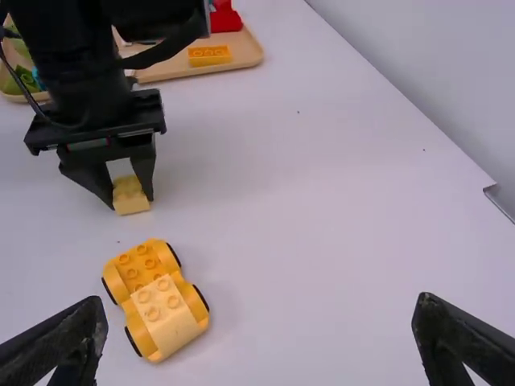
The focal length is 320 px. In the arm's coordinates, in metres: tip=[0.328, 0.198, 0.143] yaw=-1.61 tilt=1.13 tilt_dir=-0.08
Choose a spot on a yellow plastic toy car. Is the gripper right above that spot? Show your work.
Yellow plastic toy car: pixel (166, 310)
Going straight down, the gripper lands: below the image
Gap right in the image: about -0.058 m
Gap up in the image: about 0.047 m
Image right, in the arm's axes = (cos(yaw), sin(yaw)) = (cos(-1.61), sin(-1.61)) = (-0.039, -0.999)
Image up, in the arm's axes = (-sin(yaw), cos(yaw)) = (0.999, -0.039)
Move = gap right * image right + gap up * image up = -0.058 * (-0.039, -0.999) + 0.047 * (0.999, -0.039) = (0.049, 0.056) m
Target = tip + move = (0.328, 0.198) + (0.049, 0.056) = (0.377, 0.254) m
Length of the move = sqrt(0.049^2 + 0.056^2) = 0.074 m
Lined up (within 0.02 m)? 0.074 >= 0.02, so no
